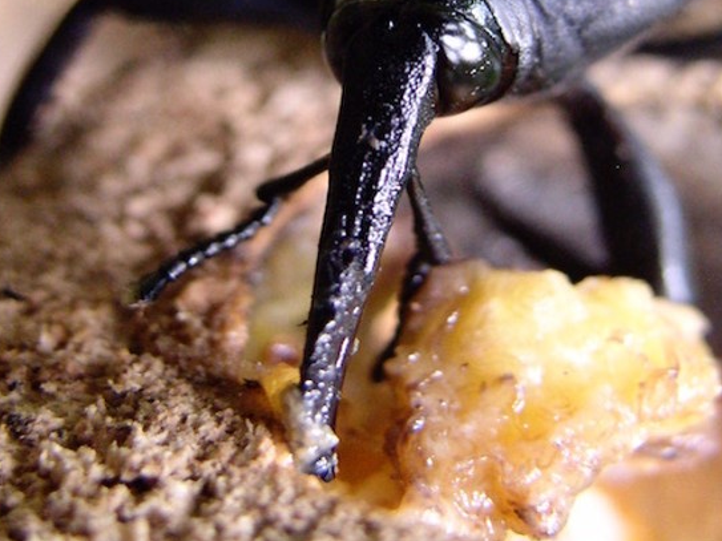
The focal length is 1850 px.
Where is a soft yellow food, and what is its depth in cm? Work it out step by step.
Position in the image: (503, 388)
Edges: (243, 372), (718, 392)
Span in the image = sqrt((718 - 243)**2 + (392 - 372)**2) = 475 px
Actual span ~ 1.0 cm
Depth = focal length * actual span / span in the image = 1850 * 1.0 / 475 = 3.9 cm
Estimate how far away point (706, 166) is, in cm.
5.2
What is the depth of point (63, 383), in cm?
4.0
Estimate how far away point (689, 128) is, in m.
0.053
